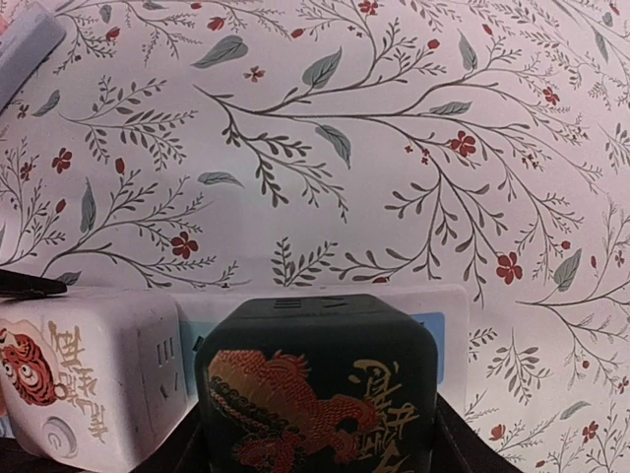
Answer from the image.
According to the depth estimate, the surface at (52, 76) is 17 centimeters from the camera.
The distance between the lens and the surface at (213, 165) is 17 centimeters.
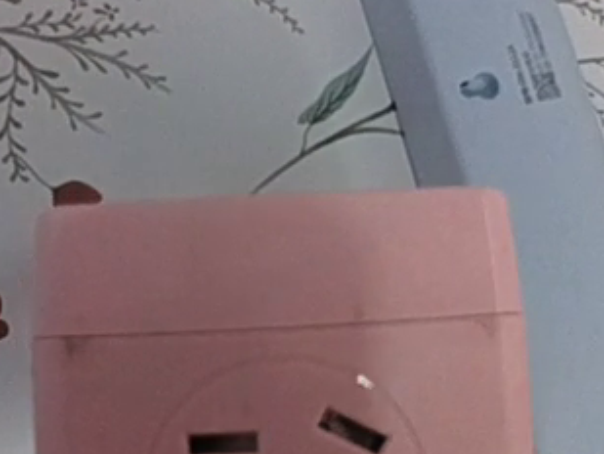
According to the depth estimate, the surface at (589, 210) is 15 centimeters from the camera.
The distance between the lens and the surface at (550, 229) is 15 centimeters.
